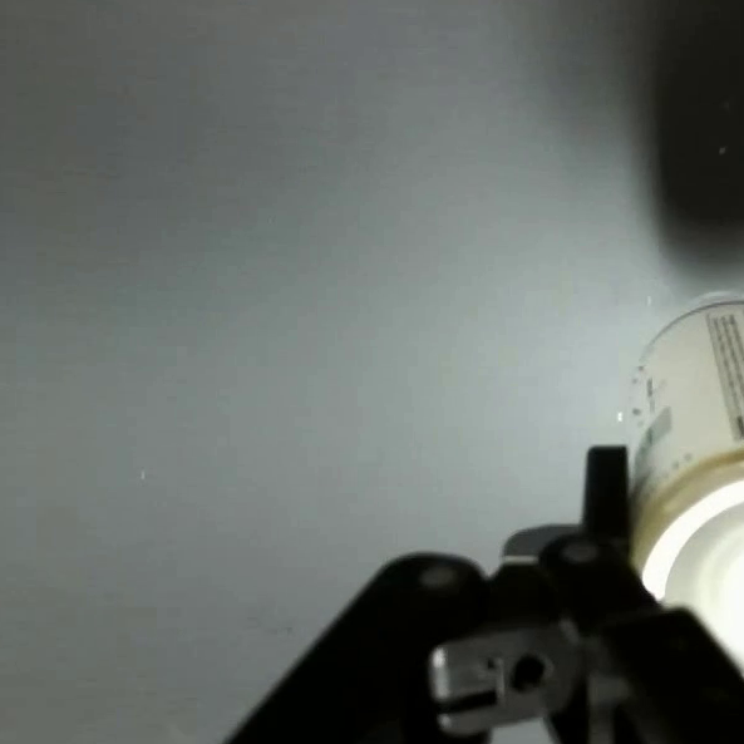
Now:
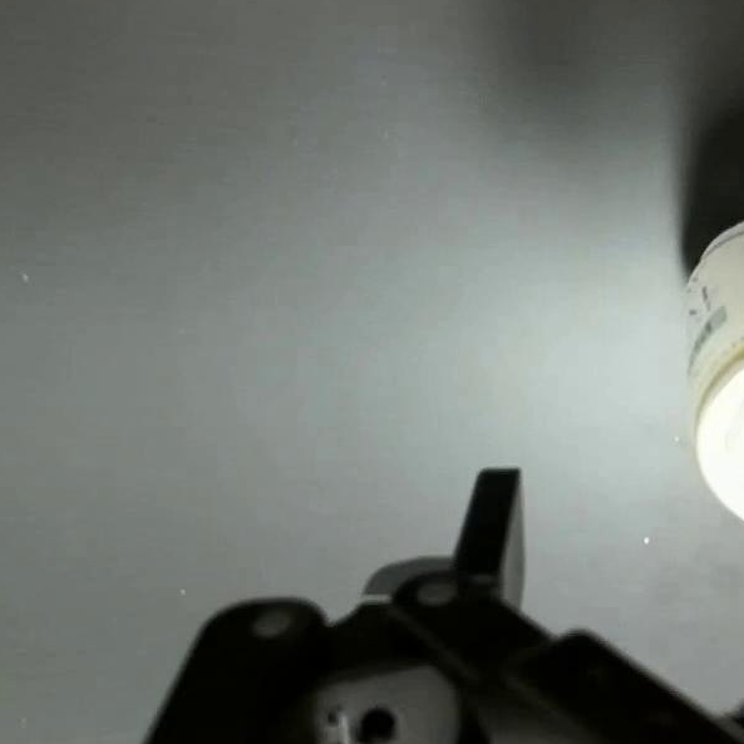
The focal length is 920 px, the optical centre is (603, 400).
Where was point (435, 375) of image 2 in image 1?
[394, 234]
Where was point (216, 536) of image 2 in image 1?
[172, 414]
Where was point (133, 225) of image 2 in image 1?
[76, 66]
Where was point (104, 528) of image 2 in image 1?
[57, 406]
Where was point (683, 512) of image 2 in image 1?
hidden
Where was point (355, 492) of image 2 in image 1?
[313, 365]
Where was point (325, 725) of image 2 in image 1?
on the gripper
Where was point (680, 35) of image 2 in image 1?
out of view
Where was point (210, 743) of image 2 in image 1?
on the gripper
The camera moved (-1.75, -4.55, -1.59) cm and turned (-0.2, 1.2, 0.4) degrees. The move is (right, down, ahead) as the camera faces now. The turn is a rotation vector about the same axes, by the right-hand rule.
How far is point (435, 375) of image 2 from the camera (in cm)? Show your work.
Same point in image 1: (394, 234)
Lens distortion: small
Corrected for the turn = (394, 234) rotated by (0.2, -1.2, -0.4) degrees = (372, 231)
Disparity in y = 231 − 375 = -144 px
Pixels from centre = 231 − 400 = -169 px
Depth = (focal length × move down − pixels from centre × move ahead) / disparity = (920 × (-4.55) − (-169) × (-1.59)) / (-144) = (-4186 − 268.71) / (-144) = -4454.71 / (-144) = 30.9 cm
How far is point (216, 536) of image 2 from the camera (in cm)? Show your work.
Same point in image 1: (172, 414)
Lens distortion: small
Corrected for the turn = (172, 414) rotated by (0.2, -1.2, -0.4) degrees = (148, 414)
Disparity in y = 414 − 536 = -122 px
Pixels from centre = 414 − 400 = 14 px
Depth = (focal length × move down − pixels from centre × move ahead) / disparity = (920 × (-4.55) − 14 × (-1.59)) / (-122) = (-4186 − (-22.26)) / (-122) = -4163.74 / (-122) = 34.1 cm
